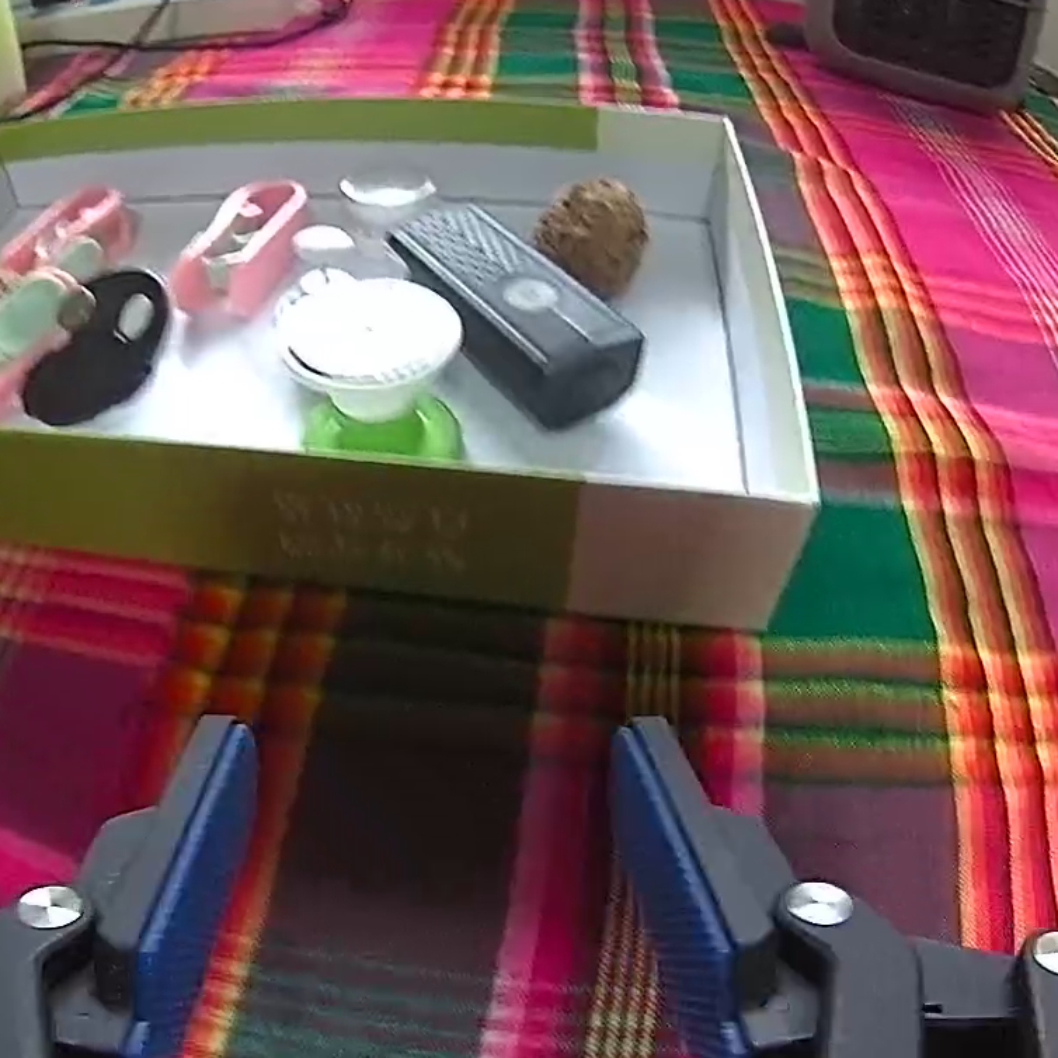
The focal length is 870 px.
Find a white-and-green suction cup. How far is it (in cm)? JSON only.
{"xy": [376, 368], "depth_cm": 15.1}
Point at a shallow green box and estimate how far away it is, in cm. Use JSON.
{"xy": [180, 494], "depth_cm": 14.7}
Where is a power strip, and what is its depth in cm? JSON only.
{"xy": [191, 0], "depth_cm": 38.6}
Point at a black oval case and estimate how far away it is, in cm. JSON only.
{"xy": [103, 354], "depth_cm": 18.2}
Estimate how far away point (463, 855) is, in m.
0.127
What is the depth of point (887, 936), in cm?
6.8
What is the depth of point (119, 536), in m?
0.160
